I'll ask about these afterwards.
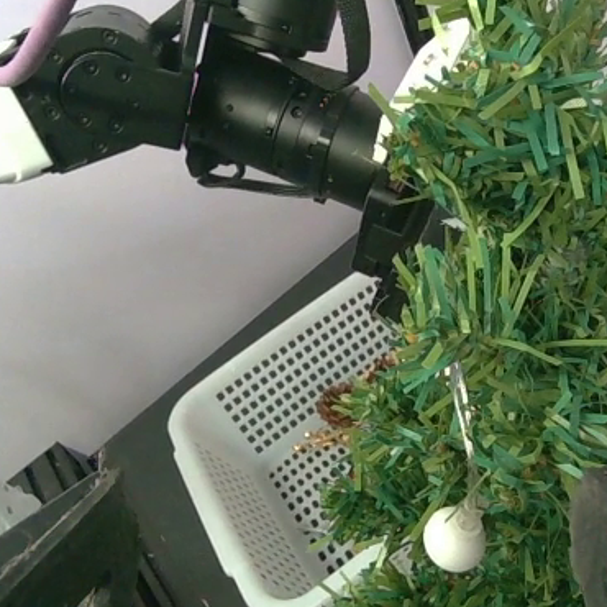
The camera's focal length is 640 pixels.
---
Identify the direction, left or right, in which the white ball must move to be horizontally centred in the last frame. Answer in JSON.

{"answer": "left"}

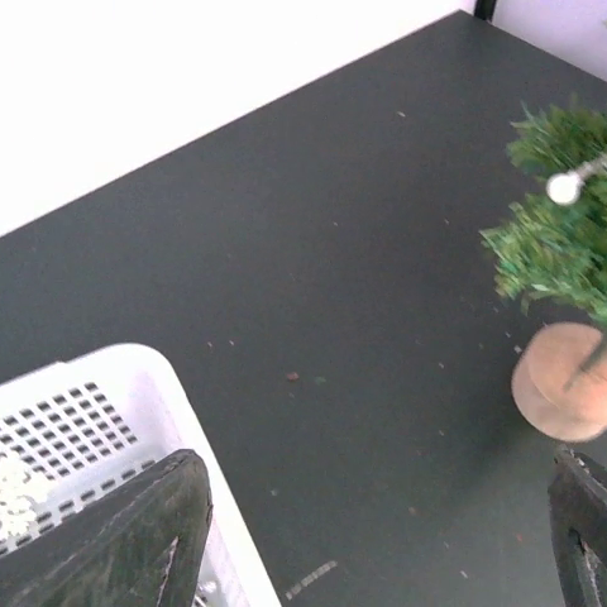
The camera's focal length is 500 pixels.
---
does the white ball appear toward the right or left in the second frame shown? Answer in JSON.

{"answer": "right"}

